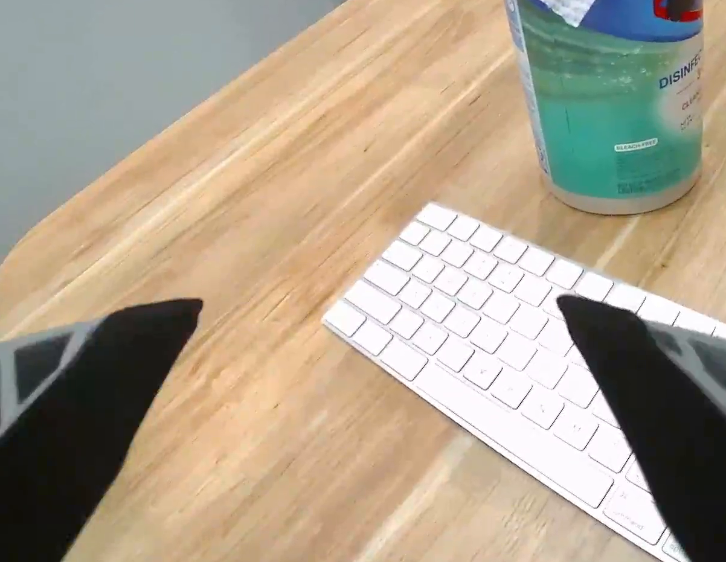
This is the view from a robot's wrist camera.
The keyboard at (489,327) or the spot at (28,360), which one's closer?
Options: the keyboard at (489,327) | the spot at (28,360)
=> the spot at (28,360)
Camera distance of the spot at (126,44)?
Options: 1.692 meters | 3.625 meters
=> 1.692 meters
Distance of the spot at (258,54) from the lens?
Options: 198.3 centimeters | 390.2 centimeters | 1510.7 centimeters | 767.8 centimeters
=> 198.3 centimeters
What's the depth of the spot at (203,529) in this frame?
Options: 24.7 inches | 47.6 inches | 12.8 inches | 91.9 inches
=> 12.8 inches
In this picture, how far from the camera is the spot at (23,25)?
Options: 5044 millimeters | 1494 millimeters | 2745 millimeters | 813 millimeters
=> 1494 millimeters
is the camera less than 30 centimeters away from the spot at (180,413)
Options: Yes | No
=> No
